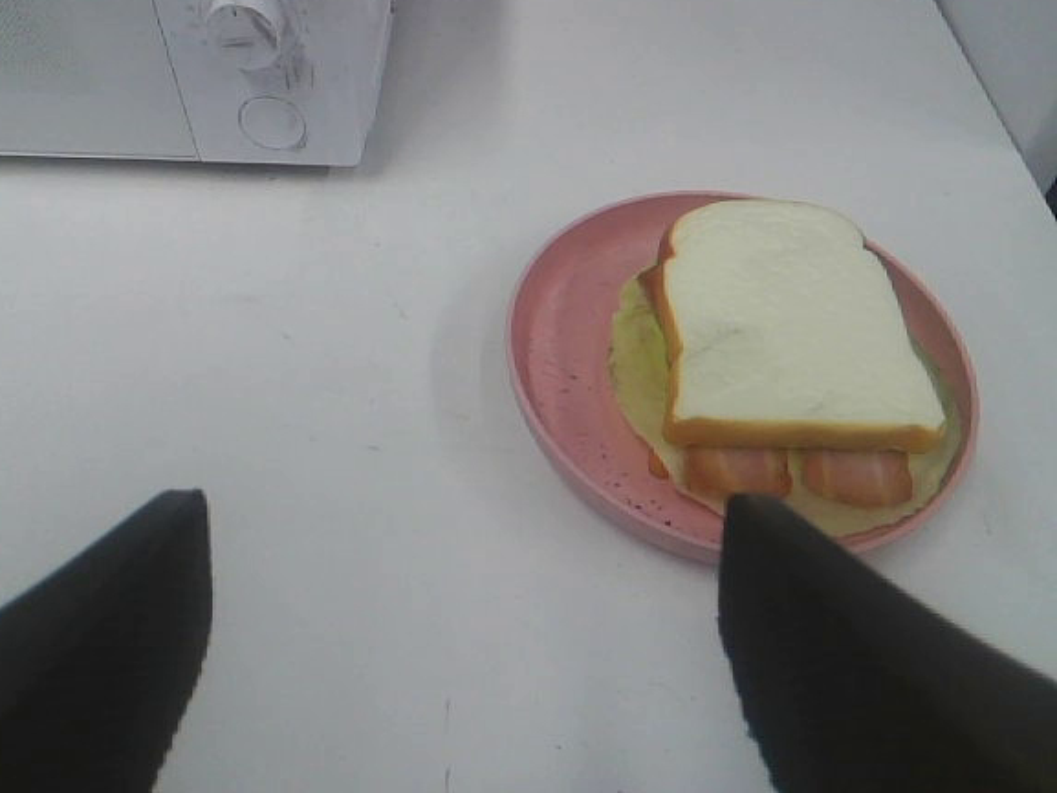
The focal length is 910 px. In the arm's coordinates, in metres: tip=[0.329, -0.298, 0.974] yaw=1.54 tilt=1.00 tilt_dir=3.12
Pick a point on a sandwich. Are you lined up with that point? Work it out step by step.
Sandwich: pixel (792, 336)
Going straight down, the gripper lands: below the picture
Gap right in the picture ≈ 0.140 m
Gap up in the picture ≈ 0.181 m
Picture right, in the arm's axes = (cos(yaw), sin(yaw)) = (cos(1.54), sin(1.54)) = (0.031, 1.000)
Picture up, in the arm's axes = (-sin(yaw), cos(yaw)) = (-1.000, 0.031)
Move = gap right × picture right + gap up × picture up = 0.140 × (0.031, 1.000) + 0.181 × (-1.000, 0.031) = (-0.177, 0.146) m
New position = tip + move = (0.329, -0.298) + (-0.177, 0.146) = (0.152, -0.152) m
Length of the move = √((-0.177)² + 0.146²) = 0.229 m
Lined up (within 0.02 m)? 0.229 ≥ 0.02, so no
